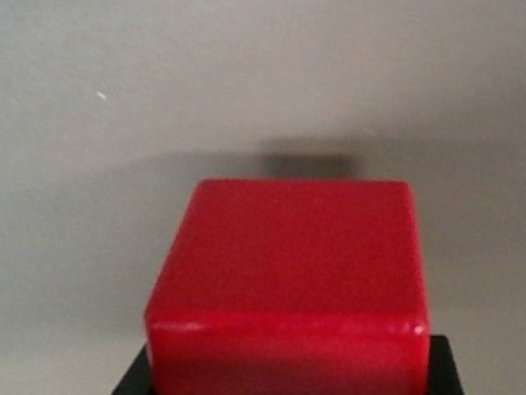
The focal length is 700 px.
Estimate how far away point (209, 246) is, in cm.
14.3
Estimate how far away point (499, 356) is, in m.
0.217
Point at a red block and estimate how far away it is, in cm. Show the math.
Position in the image: (286, 316)
Edges: (149, 341), (427, 344)
Size in pixels = √((427 - 149)² + (344 - 341)²) = 278 px
True size ≈ 5.1 cm
Distance from the camera = focal length × true size / size in pixels = 700 × 5.1 / 278 = 12.8 cm
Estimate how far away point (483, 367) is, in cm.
21.9
